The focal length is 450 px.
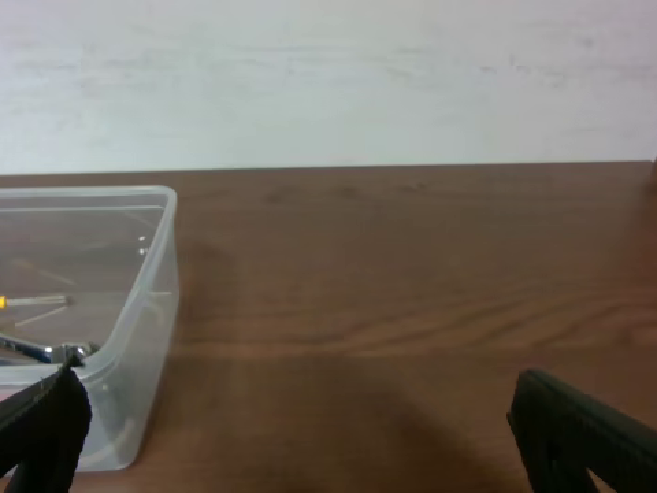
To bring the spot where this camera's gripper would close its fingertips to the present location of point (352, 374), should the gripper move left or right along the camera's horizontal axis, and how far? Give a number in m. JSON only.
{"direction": "right", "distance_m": 0.024}

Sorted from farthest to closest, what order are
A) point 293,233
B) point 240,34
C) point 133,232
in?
point 240,34 → point 293,233 → point 133,232

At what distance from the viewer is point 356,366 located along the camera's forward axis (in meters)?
0.324

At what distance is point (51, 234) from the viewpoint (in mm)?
330

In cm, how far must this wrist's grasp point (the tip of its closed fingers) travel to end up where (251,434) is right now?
20.1

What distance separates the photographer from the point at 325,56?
533mm

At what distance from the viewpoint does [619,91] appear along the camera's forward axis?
23.93 inches

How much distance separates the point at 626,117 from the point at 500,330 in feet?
1.474

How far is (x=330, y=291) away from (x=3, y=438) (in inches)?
13.04

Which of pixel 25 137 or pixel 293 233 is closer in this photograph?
pixel 293 233

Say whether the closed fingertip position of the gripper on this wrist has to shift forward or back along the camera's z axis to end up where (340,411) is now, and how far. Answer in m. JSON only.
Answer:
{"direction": "forward", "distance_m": 0.196}

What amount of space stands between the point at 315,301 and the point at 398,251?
0.115 meters

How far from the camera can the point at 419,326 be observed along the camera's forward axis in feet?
1.189

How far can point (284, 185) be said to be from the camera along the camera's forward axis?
572 millimetres

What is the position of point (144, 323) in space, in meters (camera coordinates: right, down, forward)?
(-0.102, 0.043, 0.238)

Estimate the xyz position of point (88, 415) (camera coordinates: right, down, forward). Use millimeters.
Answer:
(-54, 38, 95)

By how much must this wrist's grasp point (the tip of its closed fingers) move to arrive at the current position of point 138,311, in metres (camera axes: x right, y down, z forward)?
(-0.091, -0.001, 0.128)

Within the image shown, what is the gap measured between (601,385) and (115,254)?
1.221ft

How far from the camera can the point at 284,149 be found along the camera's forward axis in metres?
0.595

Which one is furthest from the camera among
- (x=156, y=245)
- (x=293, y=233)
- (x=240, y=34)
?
(x=240, y=34)

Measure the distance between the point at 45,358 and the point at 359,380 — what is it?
22.7cm

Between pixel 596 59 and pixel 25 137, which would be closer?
pixel 25 137

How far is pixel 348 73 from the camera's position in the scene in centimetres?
54.8

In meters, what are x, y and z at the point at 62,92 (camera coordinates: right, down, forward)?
(-0.324, -0.187, 0.513)

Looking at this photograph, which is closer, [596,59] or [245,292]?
[245,292]

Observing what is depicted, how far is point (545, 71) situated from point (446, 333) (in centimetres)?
40.9

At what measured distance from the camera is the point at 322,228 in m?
0.486
